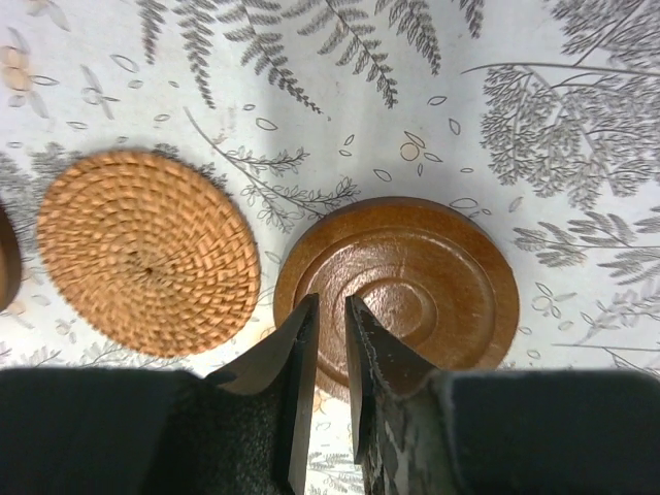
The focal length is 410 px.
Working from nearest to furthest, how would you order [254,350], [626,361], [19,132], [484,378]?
[484,378] < [254,350] < [19,132] < [626,361]

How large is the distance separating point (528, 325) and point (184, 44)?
19.2 centimetres

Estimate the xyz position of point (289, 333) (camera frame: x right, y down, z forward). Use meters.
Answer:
(-0.011, 0.020, 0.102)

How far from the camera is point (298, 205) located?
17.6cm

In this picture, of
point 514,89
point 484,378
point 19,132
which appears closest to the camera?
point 484,378

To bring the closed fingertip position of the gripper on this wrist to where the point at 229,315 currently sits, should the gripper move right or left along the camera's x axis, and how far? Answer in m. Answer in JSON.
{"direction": "left", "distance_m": 0.050}

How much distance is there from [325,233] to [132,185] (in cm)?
8.6

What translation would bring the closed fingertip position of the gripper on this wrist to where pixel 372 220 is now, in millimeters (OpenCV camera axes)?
(16, -31, 14)

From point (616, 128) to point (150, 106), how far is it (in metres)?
0.183

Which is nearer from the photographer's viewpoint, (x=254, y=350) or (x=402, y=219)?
(x=254, y=350)

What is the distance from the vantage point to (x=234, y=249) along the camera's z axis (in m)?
0.181

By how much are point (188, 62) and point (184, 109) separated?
0.018 meters

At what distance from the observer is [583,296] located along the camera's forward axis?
18.2 cm

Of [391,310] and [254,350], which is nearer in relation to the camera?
[254,350]

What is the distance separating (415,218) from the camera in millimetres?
161

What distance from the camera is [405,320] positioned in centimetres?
18.8

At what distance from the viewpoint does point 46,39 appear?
0.156 m

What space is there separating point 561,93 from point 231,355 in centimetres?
19.1

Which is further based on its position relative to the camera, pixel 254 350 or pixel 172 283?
pixel 172 283

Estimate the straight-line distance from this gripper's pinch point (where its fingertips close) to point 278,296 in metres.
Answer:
0.041

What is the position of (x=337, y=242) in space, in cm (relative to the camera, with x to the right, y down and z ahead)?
(0.2, -0.4, 16.9)

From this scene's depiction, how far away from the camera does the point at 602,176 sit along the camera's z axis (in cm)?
15.9

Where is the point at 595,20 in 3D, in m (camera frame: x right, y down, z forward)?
(0.090, -0.080, 0.138)

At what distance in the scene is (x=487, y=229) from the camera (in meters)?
0.173

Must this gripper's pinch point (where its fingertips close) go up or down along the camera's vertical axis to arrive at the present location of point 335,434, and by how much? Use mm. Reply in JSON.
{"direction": "down", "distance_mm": 87}

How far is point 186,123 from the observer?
0.541 feet

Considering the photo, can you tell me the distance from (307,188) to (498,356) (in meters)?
0.116
